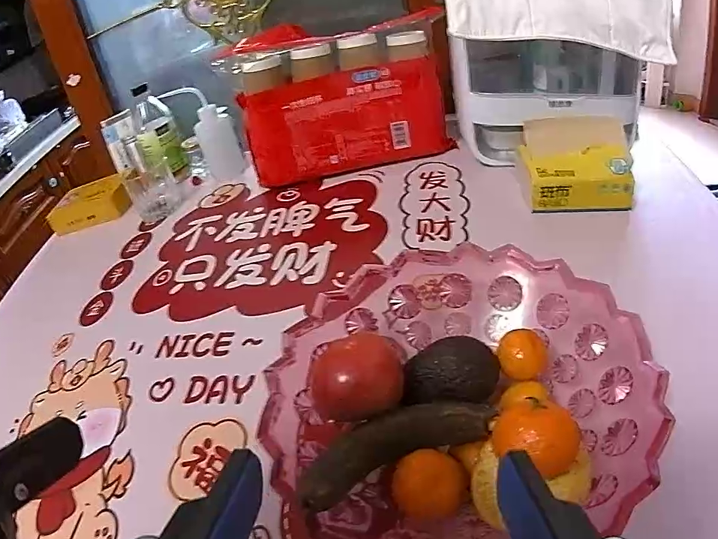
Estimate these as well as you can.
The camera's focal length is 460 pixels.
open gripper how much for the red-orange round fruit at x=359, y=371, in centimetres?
6.5 cm
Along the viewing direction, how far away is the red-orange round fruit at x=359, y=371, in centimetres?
29.0 cm
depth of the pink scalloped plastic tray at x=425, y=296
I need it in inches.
15.1 in
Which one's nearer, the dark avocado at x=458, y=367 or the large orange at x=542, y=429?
The large orange
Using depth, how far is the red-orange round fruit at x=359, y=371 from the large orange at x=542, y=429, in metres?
0.125 m
